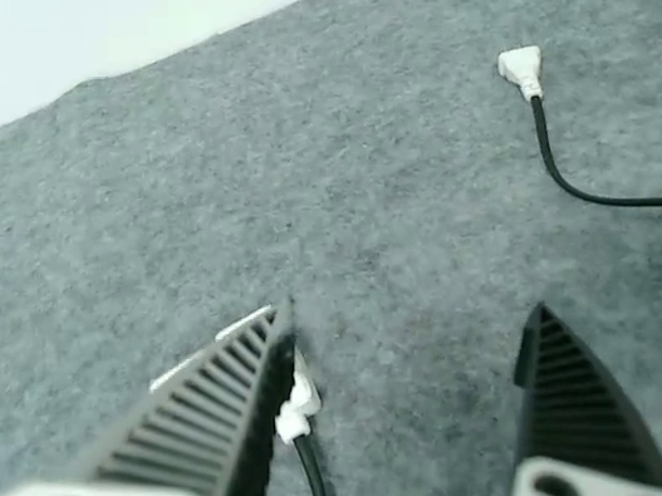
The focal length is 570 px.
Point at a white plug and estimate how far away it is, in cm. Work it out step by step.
Pixel: (518, 64)
Endpoints: (500, 73), (539, 72)
Size in pixels = √((539 − 500)² + (73 − 72)²) = 39 px
Actual size ≈ 2.1 cm
Depth = focal length × actual size ÷ size in pixels = 570 × 2.1 ÷ 39 = 30.7 cm
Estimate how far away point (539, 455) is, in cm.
8.2
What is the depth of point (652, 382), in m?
0.202
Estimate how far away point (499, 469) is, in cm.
20.3
